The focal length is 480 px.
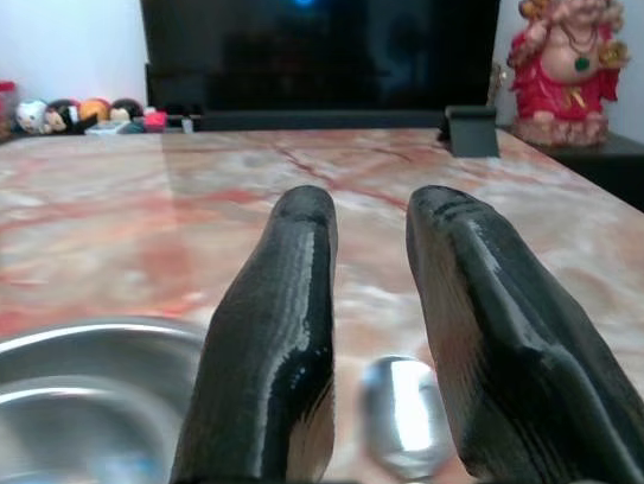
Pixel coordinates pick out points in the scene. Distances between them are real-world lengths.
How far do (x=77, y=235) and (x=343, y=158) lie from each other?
0.366 m

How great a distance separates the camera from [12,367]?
0.672 feet

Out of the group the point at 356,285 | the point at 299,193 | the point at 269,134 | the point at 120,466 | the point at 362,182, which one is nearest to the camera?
the point at 299,193

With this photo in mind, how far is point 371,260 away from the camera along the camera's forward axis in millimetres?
380

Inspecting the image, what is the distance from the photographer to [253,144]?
763 mm

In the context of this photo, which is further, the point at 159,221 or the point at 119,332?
the point at 159,221

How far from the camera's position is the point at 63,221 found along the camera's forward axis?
470 mm

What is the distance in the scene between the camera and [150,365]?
20.6 centimetres

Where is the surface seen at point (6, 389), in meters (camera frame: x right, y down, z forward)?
(-0.128, 0.060, 0.190)

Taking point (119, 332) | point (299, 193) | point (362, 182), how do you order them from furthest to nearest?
point (362, 182) → point (119, 332) → point (299, 193)

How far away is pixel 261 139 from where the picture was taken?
798 mm

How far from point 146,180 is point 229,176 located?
0.103 m

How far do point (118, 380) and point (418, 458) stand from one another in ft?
0.430

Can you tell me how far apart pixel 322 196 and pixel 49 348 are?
181 mm

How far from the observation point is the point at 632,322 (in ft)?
1.008

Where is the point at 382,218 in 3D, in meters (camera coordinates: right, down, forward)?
(0.057, -0.023, 0.461)

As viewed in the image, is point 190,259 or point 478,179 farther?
point 478,179

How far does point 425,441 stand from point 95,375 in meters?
0.147

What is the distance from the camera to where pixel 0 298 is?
0.336 m

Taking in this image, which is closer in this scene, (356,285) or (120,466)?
(120,466)

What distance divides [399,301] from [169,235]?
8.84 inches

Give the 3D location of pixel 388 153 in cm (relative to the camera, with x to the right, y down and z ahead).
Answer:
(9.4, -12.8, 69.1)

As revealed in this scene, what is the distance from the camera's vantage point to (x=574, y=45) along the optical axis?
4.415 feet
